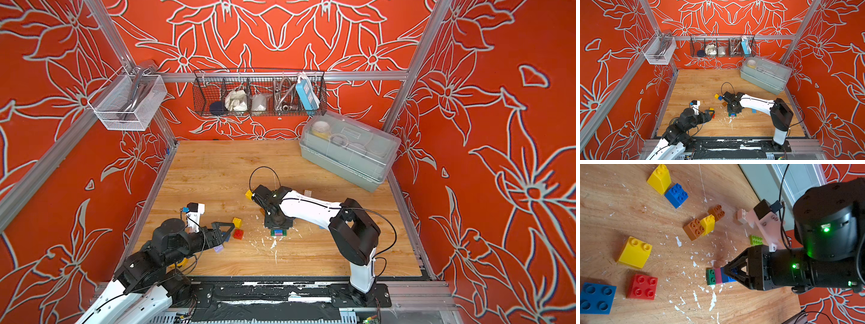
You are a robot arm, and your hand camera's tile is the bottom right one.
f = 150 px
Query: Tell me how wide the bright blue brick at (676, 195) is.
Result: 3.6 cm.
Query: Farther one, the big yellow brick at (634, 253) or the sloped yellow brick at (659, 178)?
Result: The sloped yellow brick.
